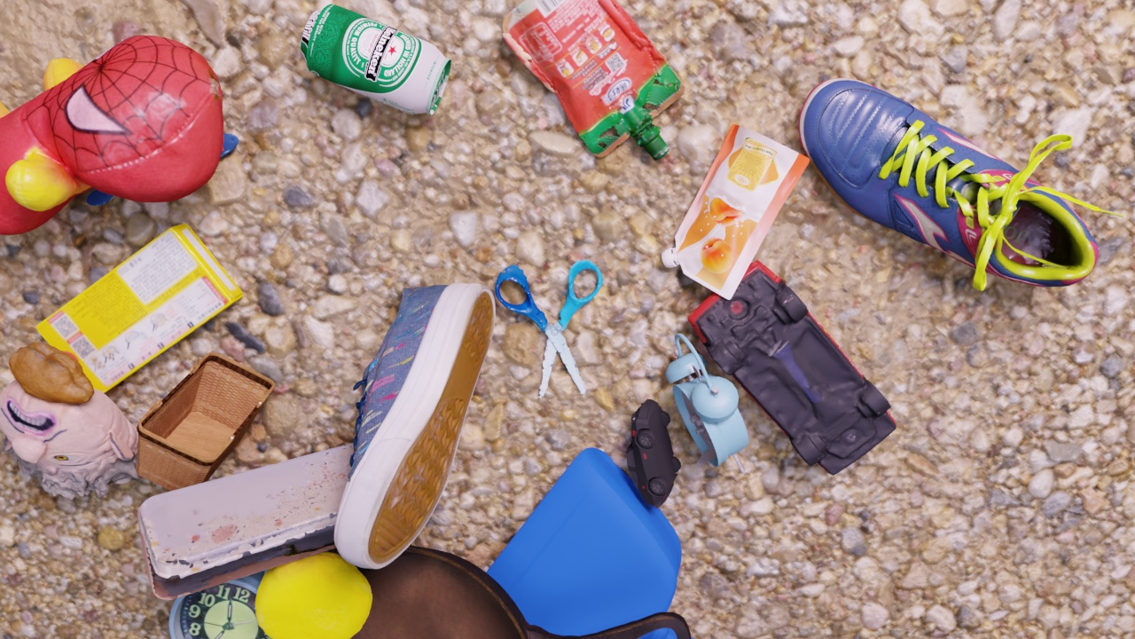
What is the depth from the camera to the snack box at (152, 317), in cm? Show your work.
Opposite edges: (56, 348), (202, 240)
Real size parallel to the image plane ≈ 14.9 cm
Size in pixels = √((202 − 56)² + (348 − 240)²) = 182 px
Focal length ≈ 810 px
Depth = focal length × real size / size in pixels = 810 × 14.9 / 182 = 66.3 cm
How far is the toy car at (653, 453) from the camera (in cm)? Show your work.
Opposite edges: (639, 406), (663, 503)
Real size parallel to the image plane ≈ 8.5 cm
Size in pixels = √((663 − 639)² + (503 − 406)²) = 100 px
Depth = focal length × real size / size in pixels = 810 × 8.5 / 100 = 68.8 cm
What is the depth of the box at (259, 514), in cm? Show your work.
Opposite edges: (142, 551), (343, 496)
Real size parallel to the image plane ≈ 16.3 cm
Size in pixels = √((343 − 142)² + (551 − 496)²) = 208 px
Depth = focal length × real size / size in pixels = 810 × 16.3 / 208 = 63.5 cm
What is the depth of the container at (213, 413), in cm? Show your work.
Opposite edges: (245, 366), (149, 480)
Real size parallel to the image plane ≈ 12.1 cm
Size in pixels = √((245 − 149)² + (480 − 366)²) = 149 px
Depth = focal length × real size / size in pixels = 810 × 12.1 / 149 = 65.8 cm
